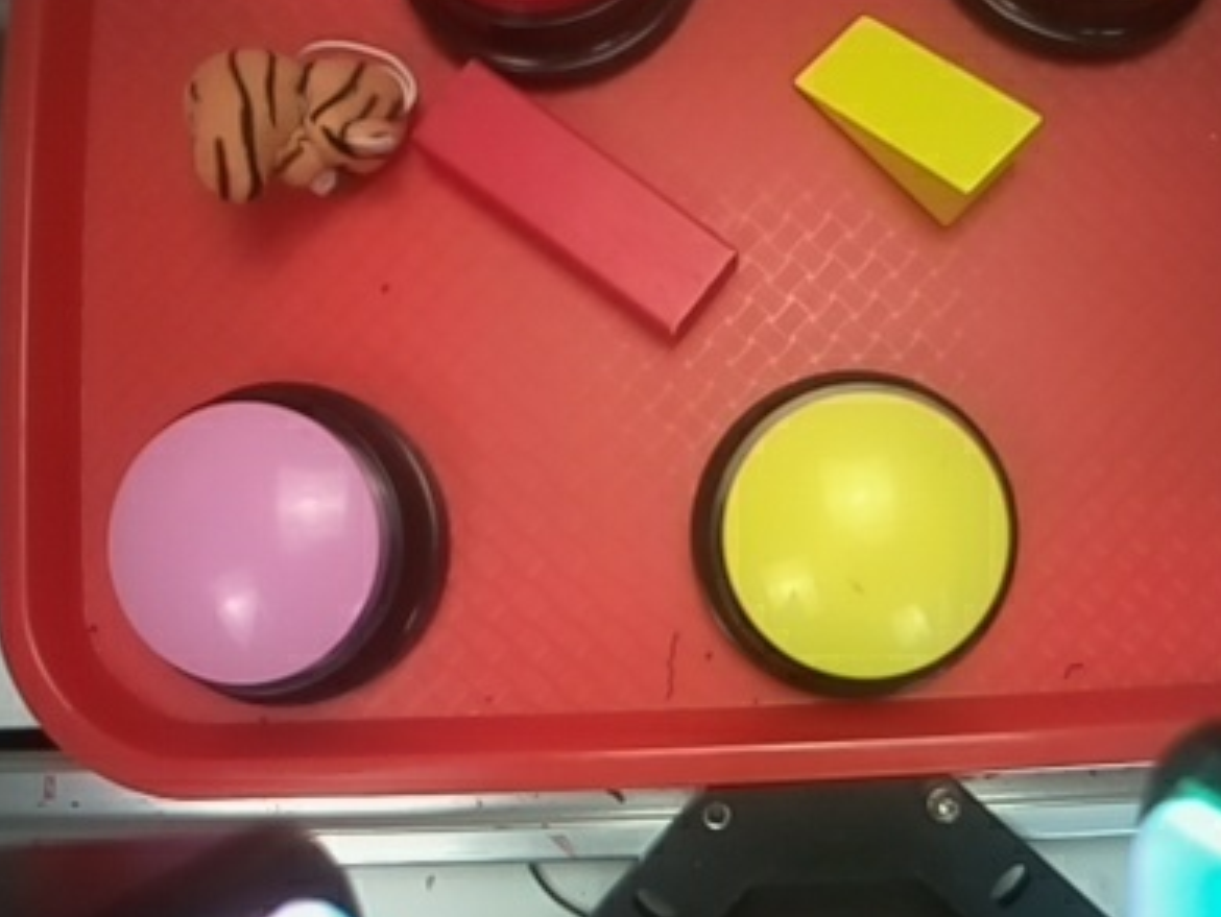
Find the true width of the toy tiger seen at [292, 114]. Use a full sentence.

The estimated width of the toy tiger seen at [292, 114] is 3.6 cm.

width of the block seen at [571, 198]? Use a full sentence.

Side to side, the width of the block seen at [571, 198] is about 2.8 cm.

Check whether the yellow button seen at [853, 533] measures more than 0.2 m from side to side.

no

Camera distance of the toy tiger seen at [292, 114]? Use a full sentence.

From the viewpoint of this photo, the toy tiger seen at [292, 114] is 25.6 cm away.

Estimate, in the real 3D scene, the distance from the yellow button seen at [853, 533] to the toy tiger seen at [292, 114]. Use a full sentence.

distance from the yellow button seen at [853, 533] to the toy tiger seen at [292, 114] is roughly 17.7 cm

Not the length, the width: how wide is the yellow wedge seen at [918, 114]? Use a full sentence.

The breadth of the yellow wedge seen at [918, 114] is about 3.4 cm.

